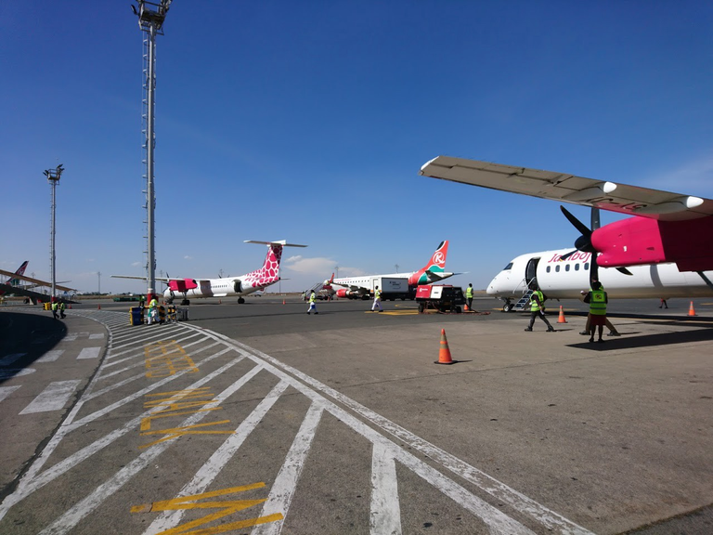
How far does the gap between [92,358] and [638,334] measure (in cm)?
1621

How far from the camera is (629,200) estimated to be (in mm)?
10031

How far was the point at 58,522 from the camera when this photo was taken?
10.1 feet

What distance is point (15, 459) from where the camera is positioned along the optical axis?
4344mm

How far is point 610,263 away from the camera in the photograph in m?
13.2

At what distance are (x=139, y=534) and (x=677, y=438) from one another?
5.21 m

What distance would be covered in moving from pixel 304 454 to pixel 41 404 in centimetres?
499

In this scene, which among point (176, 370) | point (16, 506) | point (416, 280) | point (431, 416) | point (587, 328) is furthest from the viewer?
point (416, 280)

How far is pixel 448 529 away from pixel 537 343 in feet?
32.8

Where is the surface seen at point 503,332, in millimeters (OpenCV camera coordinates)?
(5152, 2292, 14414)

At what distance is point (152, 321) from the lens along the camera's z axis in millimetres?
22250

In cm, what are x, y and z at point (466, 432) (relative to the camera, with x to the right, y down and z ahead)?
(128, 192, 480)

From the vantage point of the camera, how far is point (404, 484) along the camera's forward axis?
11.6 feet

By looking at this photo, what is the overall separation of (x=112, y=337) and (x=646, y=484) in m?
17.6

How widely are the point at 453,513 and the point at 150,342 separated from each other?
13620 mm

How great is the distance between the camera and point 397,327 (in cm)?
1711

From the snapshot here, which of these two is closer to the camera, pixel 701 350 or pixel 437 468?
pixel 437 468

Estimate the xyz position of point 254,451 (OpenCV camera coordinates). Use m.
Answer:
(-1.07, 1.93, 4.32)

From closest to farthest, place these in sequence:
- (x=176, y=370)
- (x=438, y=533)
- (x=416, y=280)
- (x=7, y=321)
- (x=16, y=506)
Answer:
1. (x=438, y=533)
2. (x=16, y=506)
3. (x=176, y=370)
4. (x=7, y=321)
5. (x=416, y=280)

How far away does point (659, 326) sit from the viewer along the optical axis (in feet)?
50.3

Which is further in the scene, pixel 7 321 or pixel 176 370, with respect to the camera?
pixel 7 321

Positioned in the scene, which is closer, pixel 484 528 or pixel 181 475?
pixel 484 528

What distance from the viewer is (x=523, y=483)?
3516 mm
